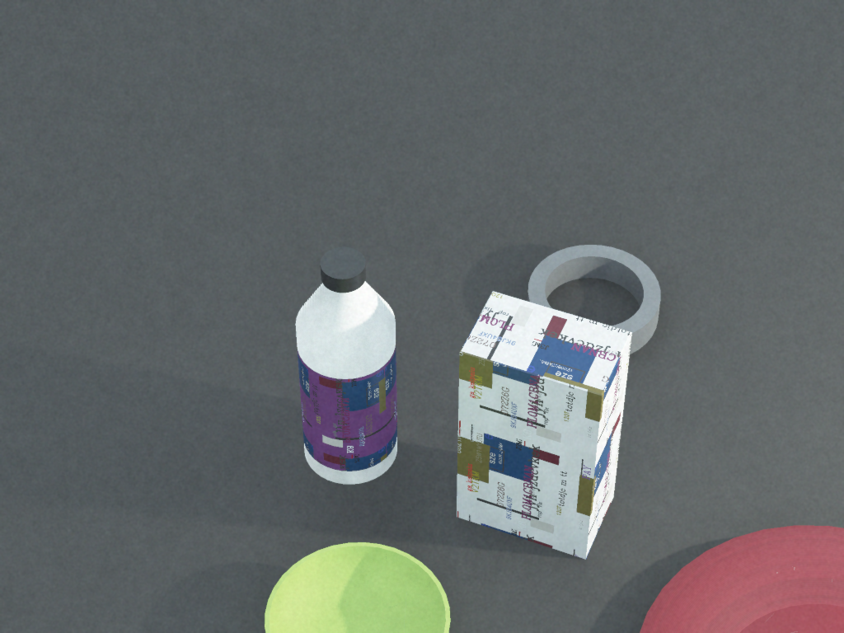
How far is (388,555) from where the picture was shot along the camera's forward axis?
1338 mm

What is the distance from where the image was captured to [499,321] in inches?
50.64

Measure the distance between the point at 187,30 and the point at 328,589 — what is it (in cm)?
63.6

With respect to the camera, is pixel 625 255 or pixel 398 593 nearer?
pixel 398 593

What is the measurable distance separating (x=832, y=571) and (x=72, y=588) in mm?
521

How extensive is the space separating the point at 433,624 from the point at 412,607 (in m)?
0.024

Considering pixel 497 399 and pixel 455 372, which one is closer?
pixel 497 399

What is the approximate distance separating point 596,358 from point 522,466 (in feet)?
0.346

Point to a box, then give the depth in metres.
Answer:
(540, 423), 1.286 metres

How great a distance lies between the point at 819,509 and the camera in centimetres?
140.0

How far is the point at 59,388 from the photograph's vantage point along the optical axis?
4.853 ft

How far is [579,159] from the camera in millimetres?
1653

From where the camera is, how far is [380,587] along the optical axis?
4.405 feet

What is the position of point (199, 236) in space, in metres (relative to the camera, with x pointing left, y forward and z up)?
(0.180, 1.590, 0.064)

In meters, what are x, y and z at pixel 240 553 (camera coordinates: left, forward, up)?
(0.127, 1.375, -0.165)

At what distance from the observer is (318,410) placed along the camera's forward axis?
136.6cm

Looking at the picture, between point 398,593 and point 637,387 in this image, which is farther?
point 637,387

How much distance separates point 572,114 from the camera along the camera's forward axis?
169.2 centimetres
